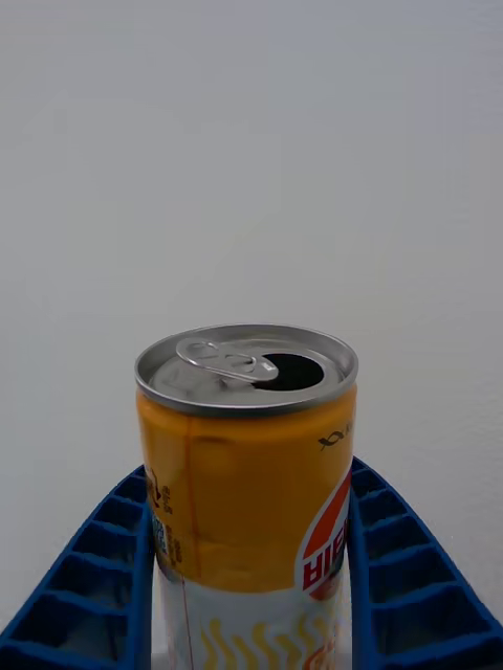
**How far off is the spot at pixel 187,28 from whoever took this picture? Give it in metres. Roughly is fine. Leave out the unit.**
0.28

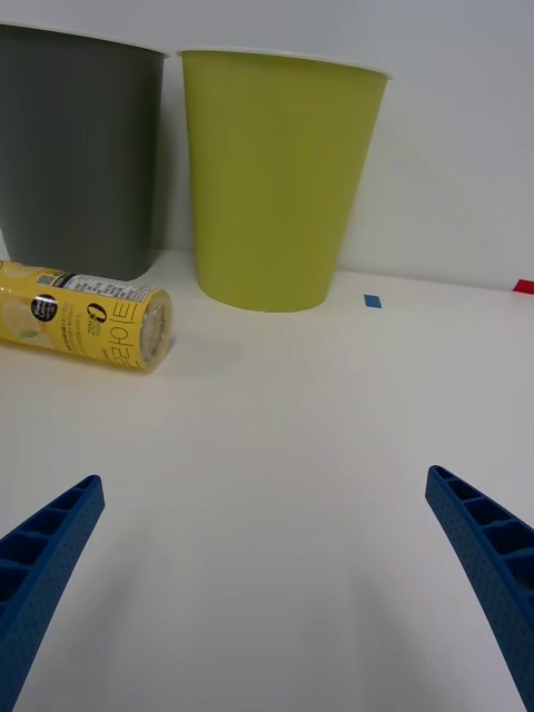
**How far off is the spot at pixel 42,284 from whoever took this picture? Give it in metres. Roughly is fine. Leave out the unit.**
0.33

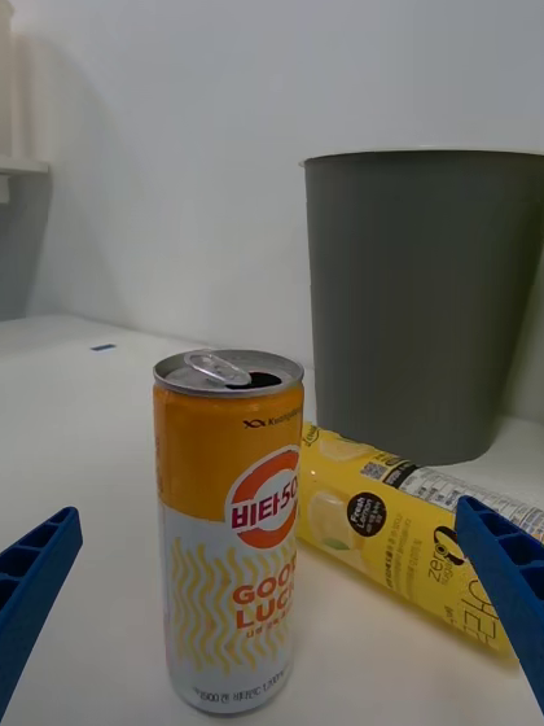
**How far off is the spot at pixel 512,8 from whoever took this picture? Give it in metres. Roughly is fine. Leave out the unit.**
0.43

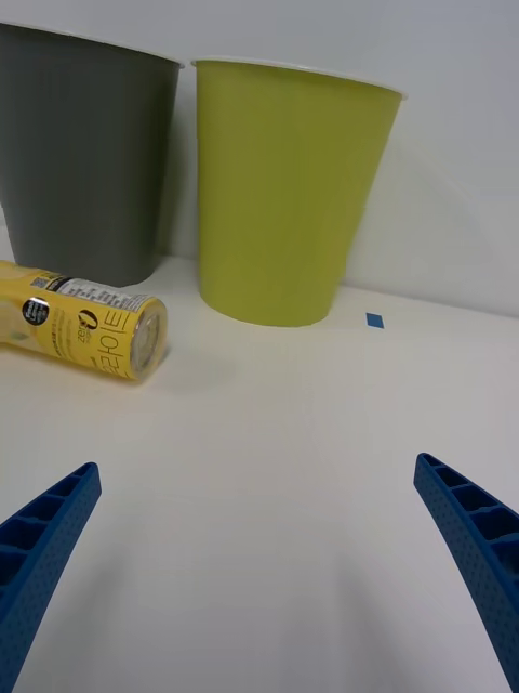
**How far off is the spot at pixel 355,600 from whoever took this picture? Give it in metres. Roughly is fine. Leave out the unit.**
0.20

